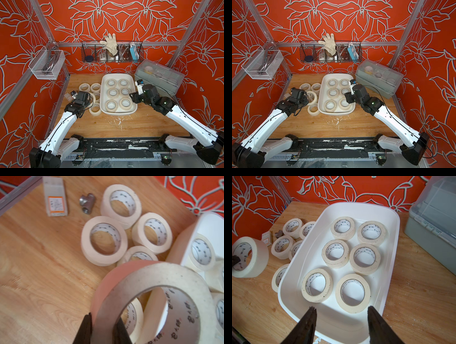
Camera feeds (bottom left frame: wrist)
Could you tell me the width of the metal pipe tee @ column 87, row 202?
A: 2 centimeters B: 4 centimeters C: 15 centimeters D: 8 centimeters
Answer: B: 4 centimeters
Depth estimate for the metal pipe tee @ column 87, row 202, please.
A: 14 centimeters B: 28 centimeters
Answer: B: 28 centimeters
